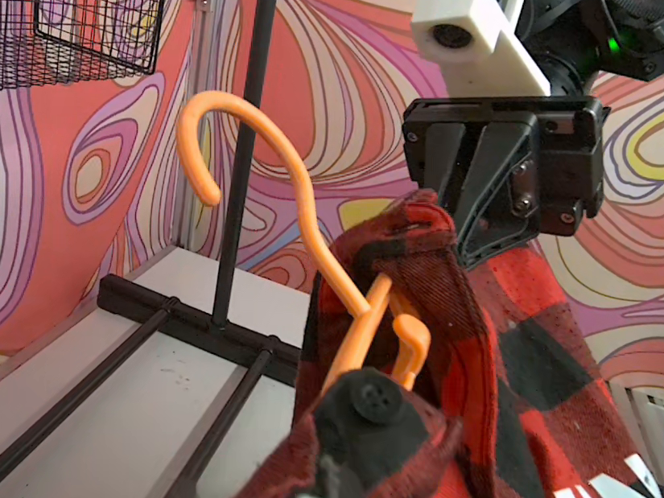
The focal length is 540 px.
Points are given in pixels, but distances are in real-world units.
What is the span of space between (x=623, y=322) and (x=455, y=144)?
69.4 cm

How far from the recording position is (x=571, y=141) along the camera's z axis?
306 mm

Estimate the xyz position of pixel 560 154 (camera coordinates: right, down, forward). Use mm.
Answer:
(116, -48, 308)

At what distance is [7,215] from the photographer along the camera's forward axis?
59.1cm

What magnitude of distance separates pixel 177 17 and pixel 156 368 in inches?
20.69

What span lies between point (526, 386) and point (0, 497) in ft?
1.552

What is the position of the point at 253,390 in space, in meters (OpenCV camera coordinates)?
(-0.105, 0.167, 0.695)

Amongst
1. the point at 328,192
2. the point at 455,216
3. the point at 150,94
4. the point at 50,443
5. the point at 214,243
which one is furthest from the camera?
the point at 214,243

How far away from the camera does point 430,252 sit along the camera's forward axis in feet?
0.684

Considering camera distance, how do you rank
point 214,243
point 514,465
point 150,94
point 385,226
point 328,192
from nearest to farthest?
1. point 514,465
2. point 385,226
3. point 150,94
4. point 328,192
5. point 214,243

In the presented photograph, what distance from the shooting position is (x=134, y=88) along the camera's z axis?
773 millimetres

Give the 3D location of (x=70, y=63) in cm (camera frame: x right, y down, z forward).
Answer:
(-32.1, -21.4, 60.3)

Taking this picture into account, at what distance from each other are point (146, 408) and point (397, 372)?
506 mm

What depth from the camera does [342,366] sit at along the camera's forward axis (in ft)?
0.594

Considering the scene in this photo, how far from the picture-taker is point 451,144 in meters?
0.308

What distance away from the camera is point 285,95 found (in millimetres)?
897

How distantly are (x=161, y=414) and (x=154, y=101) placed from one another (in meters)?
0.472

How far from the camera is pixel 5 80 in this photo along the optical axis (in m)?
0.516

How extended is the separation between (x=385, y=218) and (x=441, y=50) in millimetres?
103

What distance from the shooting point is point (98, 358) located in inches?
26.33

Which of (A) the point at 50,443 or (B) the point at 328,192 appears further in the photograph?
(B) the point at 328,192

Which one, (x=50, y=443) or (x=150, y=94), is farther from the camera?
(x=150, y=94)

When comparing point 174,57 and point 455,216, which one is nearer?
point 455,216
